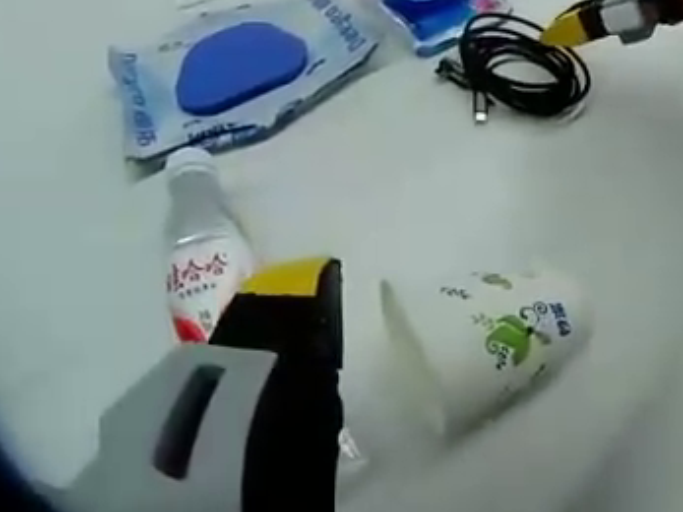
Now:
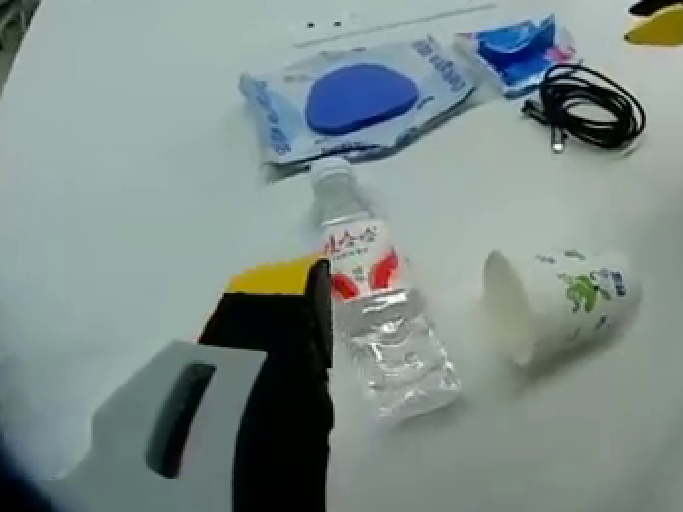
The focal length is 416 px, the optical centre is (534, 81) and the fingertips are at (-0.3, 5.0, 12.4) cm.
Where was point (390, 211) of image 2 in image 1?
[263, 214]
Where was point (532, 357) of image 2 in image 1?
[447, 428]
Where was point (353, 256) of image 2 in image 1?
[198, 294]
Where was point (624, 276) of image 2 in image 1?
[569, 309]
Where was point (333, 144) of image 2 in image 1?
[203, 128]
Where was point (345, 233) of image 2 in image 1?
[189, 261]
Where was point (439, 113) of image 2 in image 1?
[332, 79]
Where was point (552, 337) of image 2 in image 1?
[470, 406]
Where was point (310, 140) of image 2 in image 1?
[178, 124]
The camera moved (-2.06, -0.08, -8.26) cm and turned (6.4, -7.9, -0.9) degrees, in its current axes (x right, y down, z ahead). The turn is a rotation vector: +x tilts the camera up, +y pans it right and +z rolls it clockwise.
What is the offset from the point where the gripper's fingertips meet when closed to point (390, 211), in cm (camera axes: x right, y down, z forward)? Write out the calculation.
In image 1: (263, 214)
Lens distortion: too large to triangulate
Estimated depth ≈ 28.8 cm
Right of the camera ≈ -10.8 cm
Down from the camera ≈ 9.8 cm
Offset = (right, down, depth) - fingertips = (-10.8, 9.8, 28.8) - (-0.3, 5.0, 12.4) = (-10.5, 4.8, 16.4) cm
If I closed now, would that point be between the fingertips? no
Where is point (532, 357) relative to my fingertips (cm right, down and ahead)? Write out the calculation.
In image 1: (447, 428)
Lens distortion: too large to triangulate
Estimated depth ≈ 19.6 cm
Right of the camera ≈ -0.1 cm
Down from the camera ≈ 15.5 cm
Offset = (right, down, depth) - fingertips = (-0.1, 15.5, 19.6) - (-0.3, 5.0, 12.4) = (0.2, 10.5, 7.2) cm
If I closed now, would that point be between the fingertips? no
